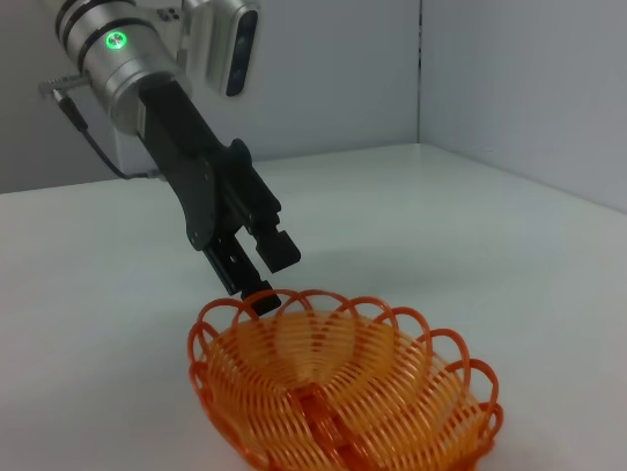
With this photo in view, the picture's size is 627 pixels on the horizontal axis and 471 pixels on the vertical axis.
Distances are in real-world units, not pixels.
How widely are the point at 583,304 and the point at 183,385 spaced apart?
26.3 cm

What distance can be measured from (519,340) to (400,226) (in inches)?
8.64

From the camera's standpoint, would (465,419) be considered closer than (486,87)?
Yes

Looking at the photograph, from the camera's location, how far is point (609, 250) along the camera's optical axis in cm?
55.1

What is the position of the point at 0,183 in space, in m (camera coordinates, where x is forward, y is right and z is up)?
(0.985, -0.437, 0.073)

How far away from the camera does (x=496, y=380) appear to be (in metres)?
0.296

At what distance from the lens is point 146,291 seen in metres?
0.507

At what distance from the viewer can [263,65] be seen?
855 millimetres

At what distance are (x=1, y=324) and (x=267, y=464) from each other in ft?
0.913

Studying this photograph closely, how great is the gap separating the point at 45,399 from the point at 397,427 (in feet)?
0.619

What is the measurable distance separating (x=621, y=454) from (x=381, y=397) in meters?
0.110

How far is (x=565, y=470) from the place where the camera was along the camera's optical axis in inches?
12.13

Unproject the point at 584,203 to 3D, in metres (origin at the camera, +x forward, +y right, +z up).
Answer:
(0.667, 0.256, 0.031)

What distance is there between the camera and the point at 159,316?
1.531ft

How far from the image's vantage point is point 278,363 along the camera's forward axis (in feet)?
1.225

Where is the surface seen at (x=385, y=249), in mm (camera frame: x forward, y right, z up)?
(570, 59, -11)

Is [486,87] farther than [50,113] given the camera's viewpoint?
No

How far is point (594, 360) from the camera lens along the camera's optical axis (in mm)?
394

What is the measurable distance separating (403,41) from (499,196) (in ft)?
1.011

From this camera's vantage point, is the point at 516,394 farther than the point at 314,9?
No

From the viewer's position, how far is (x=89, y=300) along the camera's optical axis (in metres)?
0.495

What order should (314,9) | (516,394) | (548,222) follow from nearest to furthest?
(516,394) → (548,222) → (314,9)

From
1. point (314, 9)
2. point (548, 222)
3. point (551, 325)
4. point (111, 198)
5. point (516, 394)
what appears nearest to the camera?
point (516, 394)
